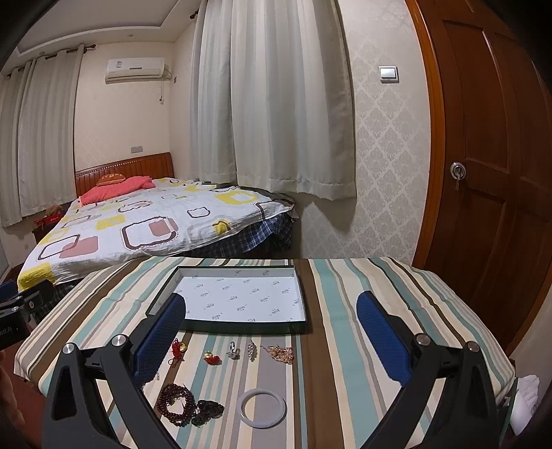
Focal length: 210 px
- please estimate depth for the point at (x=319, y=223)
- 114.5 centimetres
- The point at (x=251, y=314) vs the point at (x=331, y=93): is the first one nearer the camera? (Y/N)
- Y
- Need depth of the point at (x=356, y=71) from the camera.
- 69.3 centimetres
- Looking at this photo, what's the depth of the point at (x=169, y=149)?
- 258.6 centimetres
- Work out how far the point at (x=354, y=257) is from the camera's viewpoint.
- 103.9 centimetres
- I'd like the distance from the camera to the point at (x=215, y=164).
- 148.5 centimetres
